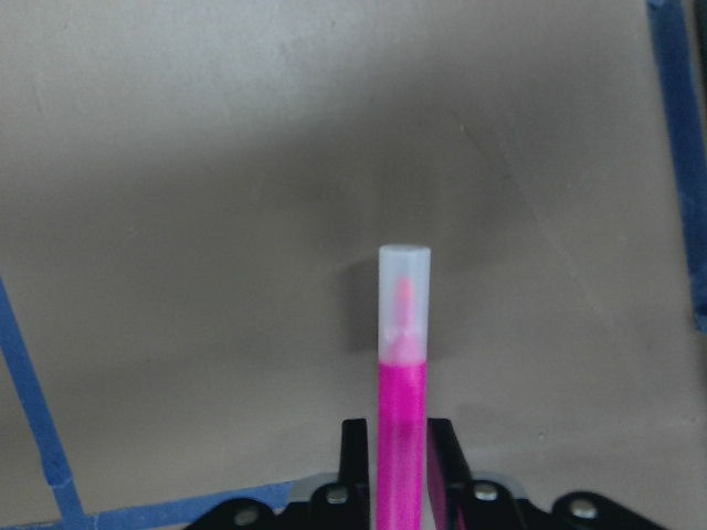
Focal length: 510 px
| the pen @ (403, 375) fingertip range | 23 millimetres |
